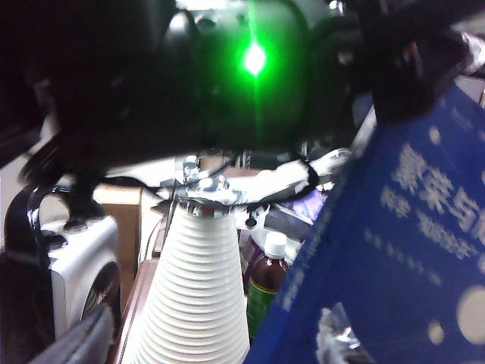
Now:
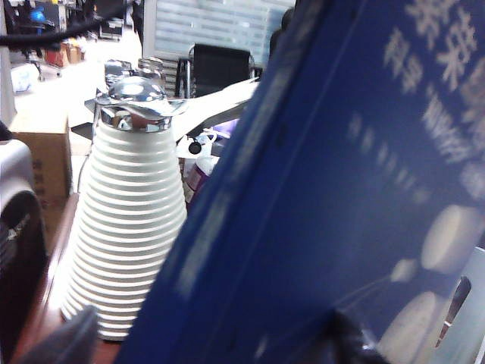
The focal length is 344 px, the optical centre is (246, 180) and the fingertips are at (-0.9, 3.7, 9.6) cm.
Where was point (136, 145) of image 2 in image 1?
[205, 229]
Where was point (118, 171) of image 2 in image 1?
[190, 249]
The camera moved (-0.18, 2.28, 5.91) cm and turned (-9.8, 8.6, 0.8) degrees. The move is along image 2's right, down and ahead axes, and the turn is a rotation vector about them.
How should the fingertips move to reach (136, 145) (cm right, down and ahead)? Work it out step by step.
In image 1: (205, 229)
Lens distortion: small
Corrected for the turn = (205, 229) rotated by (9.8, -8.6, -0.8) degrees = (152, 171)
Shift in y = 171 - 145 = 26 px
Pixels from centre = 171 - 180 = -9 px
Depth = (focal length * move down - pixels from centre * move ahead) / shift = (344 * 2.28 - (-9) * 5.91) / 26 = (784.32 - (-53.19)) / 26 = 837.51 / 26 = 32.2 cm
Right of the camera = (x - centre x) * depth / focal length = (136 - 246) * 32.2 / 344 = -10.3 cm
Down from the camera = (y - centre y) * depth / focal length = (145 - 180) * 32.2 / 344 = -3.3 cm
Offset = (right, down, depth) - fingertips = (-10.3, -3.3, 32.2) - (-0.9, 3.7, 9.6) = (-9.4, -7.0, 22.6) cm
If I closed now, would that point be between the fingertips? no
